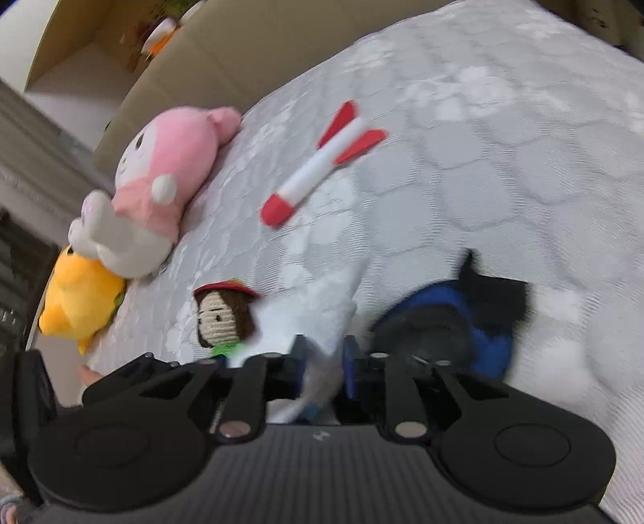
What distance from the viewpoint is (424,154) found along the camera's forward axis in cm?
27.0

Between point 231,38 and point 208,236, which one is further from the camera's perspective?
point 231,38

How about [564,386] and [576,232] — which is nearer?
[564,386]

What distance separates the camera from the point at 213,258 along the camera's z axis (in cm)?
41.6

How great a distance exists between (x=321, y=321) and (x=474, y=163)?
0.657 ft

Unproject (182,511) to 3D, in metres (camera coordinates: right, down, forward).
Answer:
(-0.022, 0.037, 0.031)

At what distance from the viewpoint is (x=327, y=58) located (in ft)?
2.000

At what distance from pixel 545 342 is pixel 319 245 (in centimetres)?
21.9

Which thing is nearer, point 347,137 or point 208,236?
point 347,137

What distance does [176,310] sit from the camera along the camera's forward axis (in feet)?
1.387

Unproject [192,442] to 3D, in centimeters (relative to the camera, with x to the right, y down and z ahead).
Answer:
(-2.5, 3.2, 4.6)

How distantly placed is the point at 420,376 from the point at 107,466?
0.285ft

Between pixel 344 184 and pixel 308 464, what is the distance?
0.301 metres

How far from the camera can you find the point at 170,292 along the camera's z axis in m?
0.461

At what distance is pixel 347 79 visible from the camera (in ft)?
1.510

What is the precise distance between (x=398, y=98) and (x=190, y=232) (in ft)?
1.391

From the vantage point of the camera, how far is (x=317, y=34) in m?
0.558

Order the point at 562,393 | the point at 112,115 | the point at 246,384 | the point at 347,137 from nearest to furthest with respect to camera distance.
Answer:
the point at 246,384
the point at 562,393
the point at 347,137
the point at 112,115

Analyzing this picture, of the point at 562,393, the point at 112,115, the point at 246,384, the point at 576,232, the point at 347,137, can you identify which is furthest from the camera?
the point at 112,115

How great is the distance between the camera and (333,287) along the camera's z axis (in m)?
0.155

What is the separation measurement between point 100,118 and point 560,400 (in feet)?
5.352

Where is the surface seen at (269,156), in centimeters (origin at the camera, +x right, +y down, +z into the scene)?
(-9.4, -19.3, 47.5)

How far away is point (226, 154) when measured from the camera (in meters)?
0.618
